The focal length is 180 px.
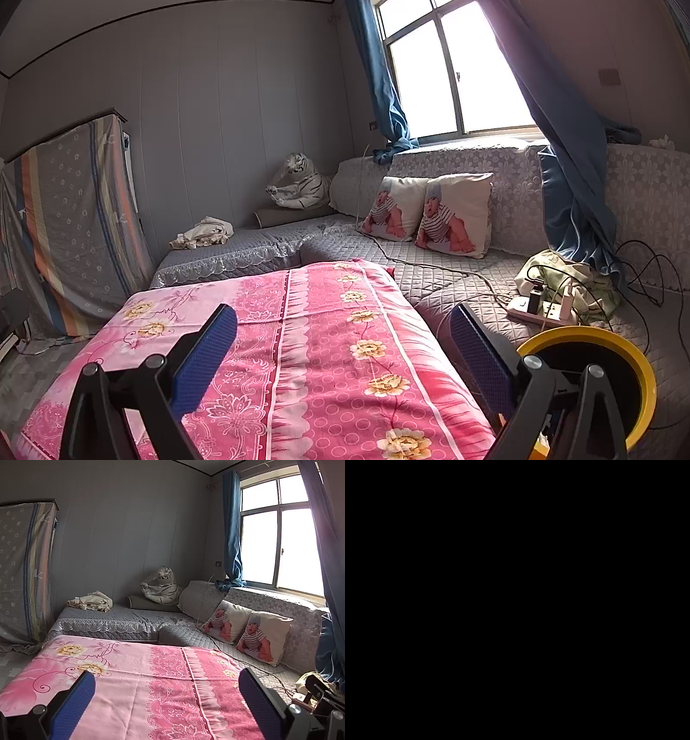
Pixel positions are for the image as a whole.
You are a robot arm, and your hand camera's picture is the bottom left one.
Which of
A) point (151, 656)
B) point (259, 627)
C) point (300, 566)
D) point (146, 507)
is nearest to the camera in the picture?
point (151, 656)

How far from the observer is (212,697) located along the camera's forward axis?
42.2 cm

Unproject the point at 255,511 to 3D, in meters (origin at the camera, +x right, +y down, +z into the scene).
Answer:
(1.162, -1.285, 2.110)

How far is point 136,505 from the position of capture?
2341 mm

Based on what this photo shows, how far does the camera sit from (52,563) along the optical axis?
1948 mm

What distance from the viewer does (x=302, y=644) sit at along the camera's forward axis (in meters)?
1.014

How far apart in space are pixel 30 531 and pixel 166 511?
76.02 inches

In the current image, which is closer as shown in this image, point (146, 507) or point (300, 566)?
point (300, 566)

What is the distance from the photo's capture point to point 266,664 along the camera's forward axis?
1060mm

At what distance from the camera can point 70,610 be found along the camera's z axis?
1.577m

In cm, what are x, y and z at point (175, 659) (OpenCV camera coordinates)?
(1.1, 21.6, 62.6)

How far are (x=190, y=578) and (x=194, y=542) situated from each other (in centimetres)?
60.5

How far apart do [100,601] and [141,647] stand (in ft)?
4.523

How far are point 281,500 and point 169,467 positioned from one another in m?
1.837

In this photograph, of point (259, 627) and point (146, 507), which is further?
point (146, 507)

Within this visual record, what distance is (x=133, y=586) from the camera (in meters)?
2.495

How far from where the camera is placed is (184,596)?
8.260 ft
